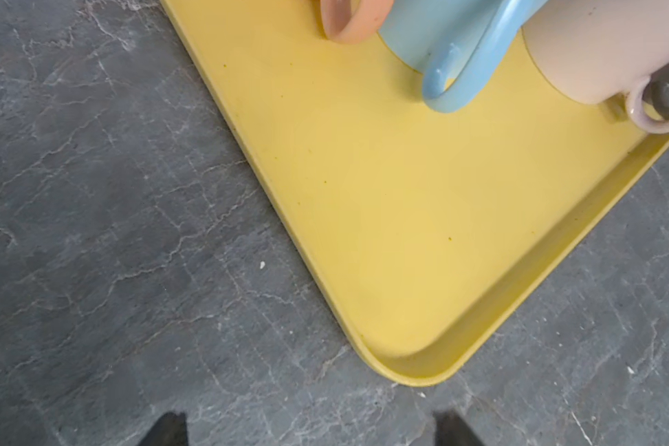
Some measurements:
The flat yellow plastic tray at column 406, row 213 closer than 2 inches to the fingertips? No
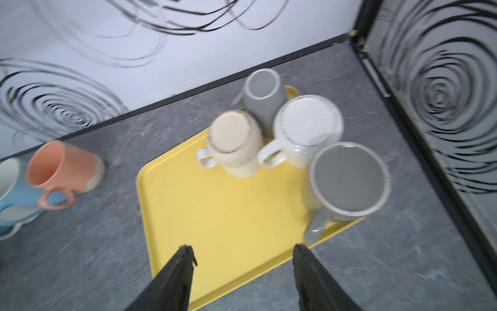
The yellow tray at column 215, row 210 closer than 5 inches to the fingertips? No
